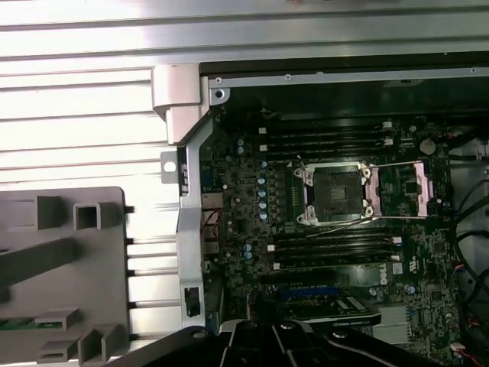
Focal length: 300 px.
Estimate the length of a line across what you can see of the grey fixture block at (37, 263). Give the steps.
Physical size ≈ 3.1 cm
Opposite edges: (32, 246), (40, 274)
Size in the image = √((40 − 32)² + (274 − 246)²) = 29 px
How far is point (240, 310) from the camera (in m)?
0.356
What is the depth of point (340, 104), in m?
0.296
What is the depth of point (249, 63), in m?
0.214
